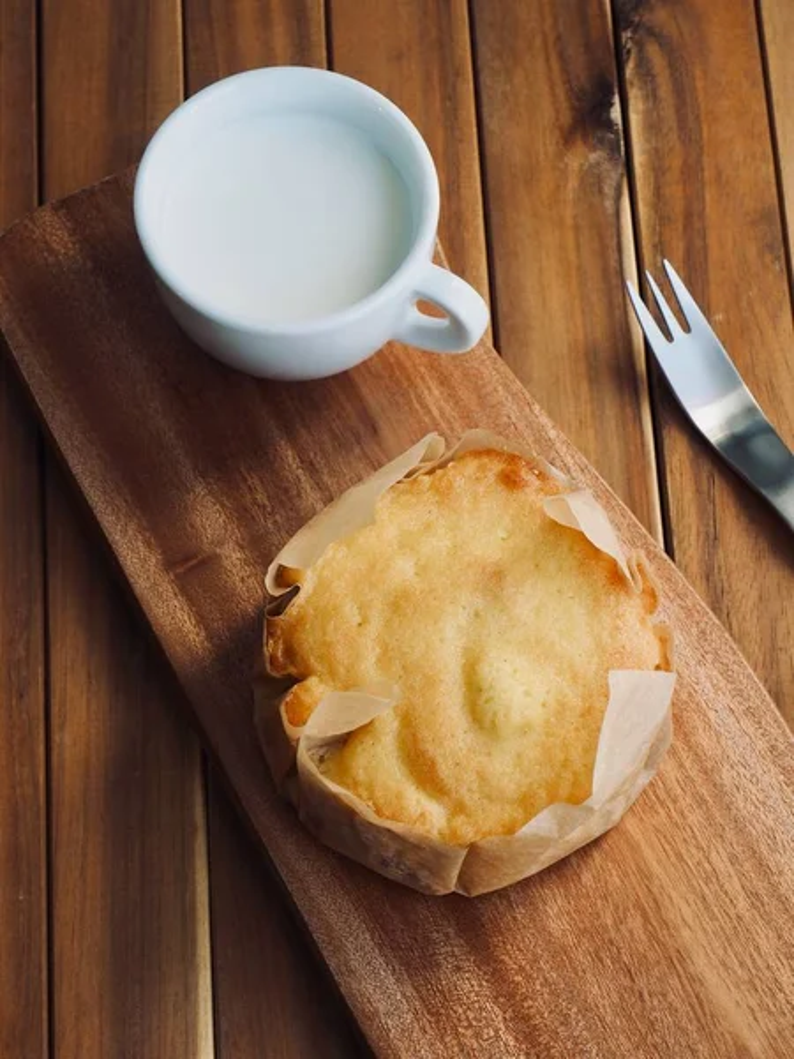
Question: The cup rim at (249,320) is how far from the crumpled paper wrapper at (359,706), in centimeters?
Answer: 11.5 centimeters

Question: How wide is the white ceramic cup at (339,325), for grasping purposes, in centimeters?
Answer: 8.7 centimeters

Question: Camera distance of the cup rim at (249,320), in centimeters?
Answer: 64.8 centimeters

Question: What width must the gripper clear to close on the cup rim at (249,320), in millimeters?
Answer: 86 millimeters

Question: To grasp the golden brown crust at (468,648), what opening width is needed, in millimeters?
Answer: 109 millimeters

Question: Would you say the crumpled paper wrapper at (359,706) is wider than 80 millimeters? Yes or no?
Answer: yes

